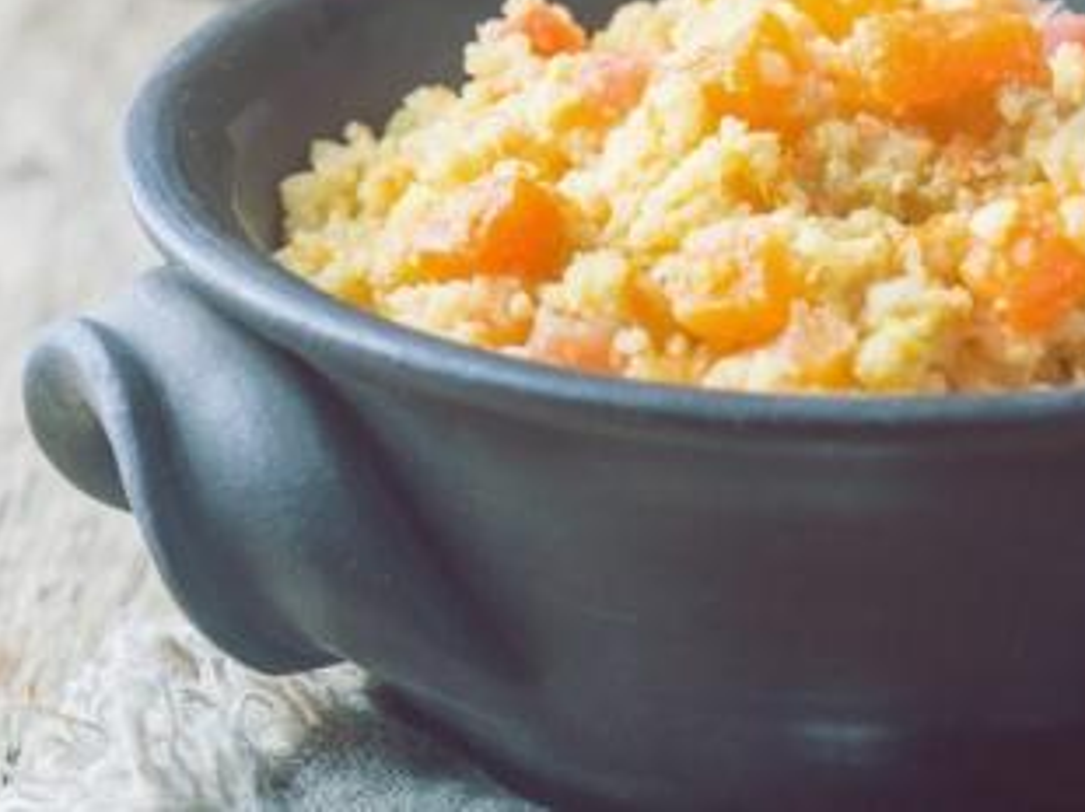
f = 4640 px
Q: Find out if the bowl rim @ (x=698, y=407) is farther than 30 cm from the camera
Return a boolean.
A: True
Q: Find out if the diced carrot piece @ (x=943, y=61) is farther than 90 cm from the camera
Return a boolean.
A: False
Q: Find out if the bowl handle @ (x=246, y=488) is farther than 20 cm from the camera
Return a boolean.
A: True
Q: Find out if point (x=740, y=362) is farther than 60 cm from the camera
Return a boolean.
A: False
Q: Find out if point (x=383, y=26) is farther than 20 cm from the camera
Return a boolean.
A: True
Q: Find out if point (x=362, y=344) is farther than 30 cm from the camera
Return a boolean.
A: True
